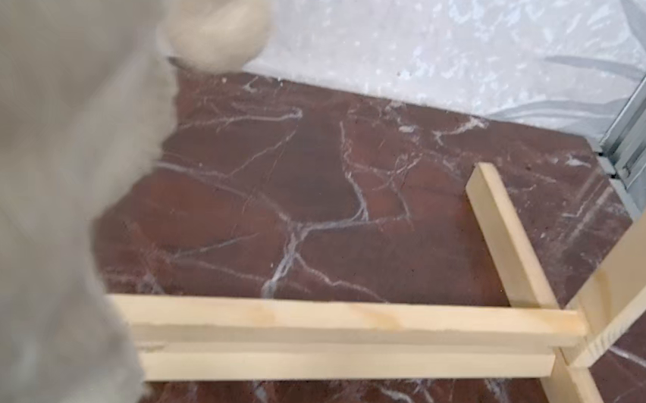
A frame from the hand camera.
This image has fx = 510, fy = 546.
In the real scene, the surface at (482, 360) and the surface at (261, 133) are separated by 0.20 m, point to point.
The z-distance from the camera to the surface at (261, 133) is 0.36 m.
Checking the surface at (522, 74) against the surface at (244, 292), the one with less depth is the surface at (244, 292).
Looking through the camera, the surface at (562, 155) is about 0.42 m away.
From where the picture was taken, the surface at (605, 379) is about 0.27 m away.
